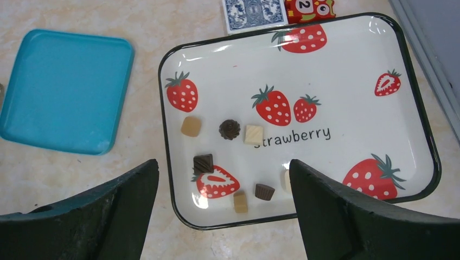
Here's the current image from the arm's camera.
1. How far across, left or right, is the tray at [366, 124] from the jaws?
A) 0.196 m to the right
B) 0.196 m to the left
A) 0.196 m to the right
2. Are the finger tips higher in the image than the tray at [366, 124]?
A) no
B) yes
A) no
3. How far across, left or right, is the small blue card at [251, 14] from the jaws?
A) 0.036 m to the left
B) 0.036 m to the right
B) 0.036 m to the right
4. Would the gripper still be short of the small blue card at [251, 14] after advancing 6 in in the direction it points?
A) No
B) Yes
B) Yes
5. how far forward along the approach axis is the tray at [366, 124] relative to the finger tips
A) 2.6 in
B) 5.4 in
B) 5.4 in
